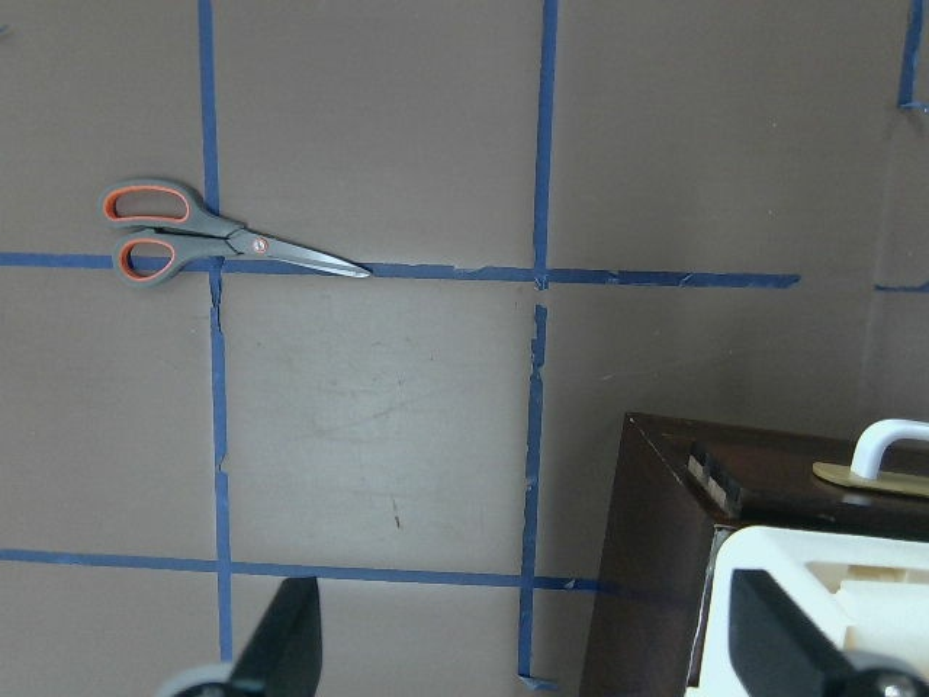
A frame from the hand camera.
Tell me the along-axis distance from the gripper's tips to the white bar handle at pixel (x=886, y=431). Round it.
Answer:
0.17 metres.
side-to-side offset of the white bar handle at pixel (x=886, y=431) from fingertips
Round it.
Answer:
Right: 0.19 metres.
